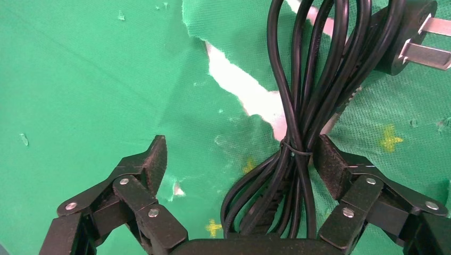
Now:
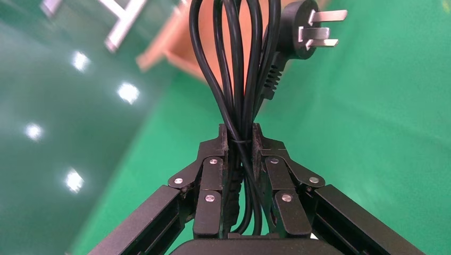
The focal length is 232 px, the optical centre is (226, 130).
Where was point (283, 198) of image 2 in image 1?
on the gripper
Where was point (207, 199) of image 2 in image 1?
on the gripper
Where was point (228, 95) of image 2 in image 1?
moved
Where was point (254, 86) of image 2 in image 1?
moved
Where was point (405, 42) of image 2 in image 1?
out of view
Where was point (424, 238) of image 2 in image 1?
out of view
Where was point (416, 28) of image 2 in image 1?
out of view
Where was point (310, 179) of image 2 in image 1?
on the gripper
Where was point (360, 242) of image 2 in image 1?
on the gripper
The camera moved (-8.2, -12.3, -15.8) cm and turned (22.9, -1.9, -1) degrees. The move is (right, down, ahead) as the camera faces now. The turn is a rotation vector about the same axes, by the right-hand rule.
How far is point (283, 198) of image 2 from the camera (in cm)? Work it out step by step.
Match in image 1: it moves with the camera, so can't triangulate
Depth ≈ 9.3 cm
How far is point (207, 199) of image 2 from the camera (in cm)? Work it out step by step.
Match in image 1: it moves with the camera, so can't triangulate
Depth ≈ 9.3 cm
